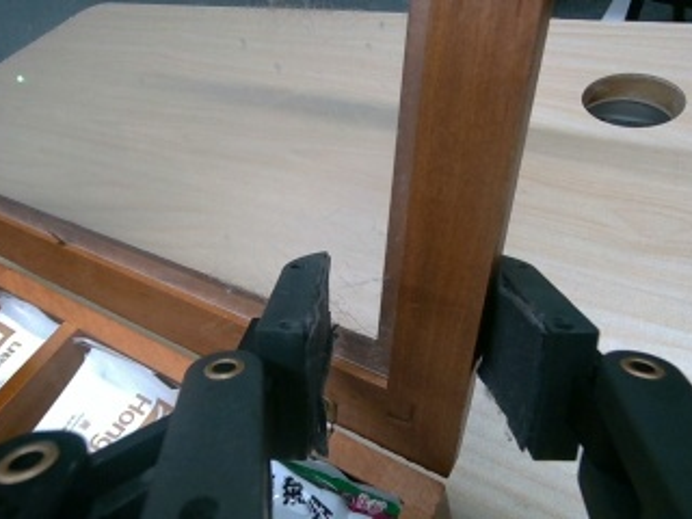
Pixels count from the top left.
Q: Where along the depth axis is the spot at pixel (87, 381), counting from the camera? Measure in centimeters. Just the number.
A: 15
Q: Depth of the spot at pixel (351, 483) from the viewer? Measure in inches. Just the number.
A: 4
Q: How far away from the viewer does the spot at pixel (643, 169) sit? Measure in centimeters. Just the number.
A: 22
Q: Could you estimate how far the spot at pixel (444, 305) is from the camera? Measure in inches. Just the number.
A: 3
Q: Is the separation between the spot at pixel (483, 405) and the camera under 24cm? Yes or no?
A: Yes
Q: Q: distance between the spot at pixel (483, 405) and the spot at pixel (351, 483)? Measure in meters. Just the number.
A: 0.07
